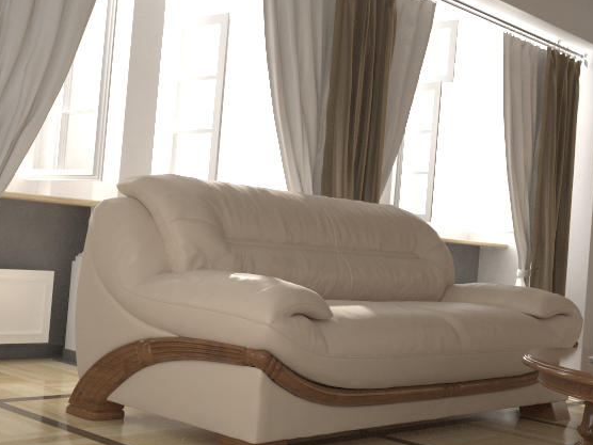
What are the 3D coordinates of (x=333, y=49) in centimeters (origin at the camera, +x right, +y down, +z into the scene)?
(19, -91, 501)

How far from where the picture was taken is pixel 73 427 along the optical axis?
312 centimetres

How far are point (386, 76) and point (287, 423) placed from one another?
2878 mm

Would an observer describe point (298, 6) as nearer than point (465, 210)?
Yes

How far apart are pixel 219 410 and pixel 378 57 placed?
294 cm

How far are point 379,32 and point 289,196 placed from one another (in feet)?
5.80

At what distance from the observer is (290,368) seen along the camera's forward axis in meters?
2.87

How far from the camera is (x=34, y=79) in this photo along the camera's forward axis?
12.1ft

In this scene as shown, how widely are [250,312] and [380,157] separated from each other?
103 inches

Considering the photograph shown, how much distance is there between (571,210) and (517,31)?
1535 mm

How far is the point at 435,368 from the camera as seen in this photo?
341 centimetres

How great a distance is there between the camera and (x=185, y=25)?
16.1ft

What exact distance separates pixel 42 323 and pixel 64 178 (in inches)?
28.4

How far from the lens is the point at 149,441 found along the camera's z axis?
3033 mm

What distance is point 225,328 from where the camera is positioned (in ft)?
9.39

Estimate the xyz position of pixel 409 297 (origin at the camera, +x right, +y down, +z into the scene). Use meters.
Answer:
(0.49, 0.33, 4.23)

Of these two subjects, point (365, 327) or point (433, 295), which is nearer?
point (365, 327)

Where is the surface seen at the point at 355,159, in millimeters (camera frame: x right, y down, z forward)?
(323, -347, 5260)

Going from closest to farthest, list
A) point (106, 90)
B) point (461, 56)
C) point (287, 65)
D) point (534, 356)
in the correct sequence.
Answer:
1. point (534, 356)
2. point (106, 90)
3. point (287, 65)
4. point (461, 56)

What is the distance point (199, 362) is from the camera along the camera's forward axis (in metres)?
2.95

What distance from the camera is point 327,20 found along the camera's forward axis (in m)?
5.08

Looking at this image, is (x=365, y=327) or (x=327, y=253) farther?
(x=327, y=253)

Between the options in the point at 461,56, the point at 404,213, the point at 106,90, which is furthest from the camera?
the point at 461,56
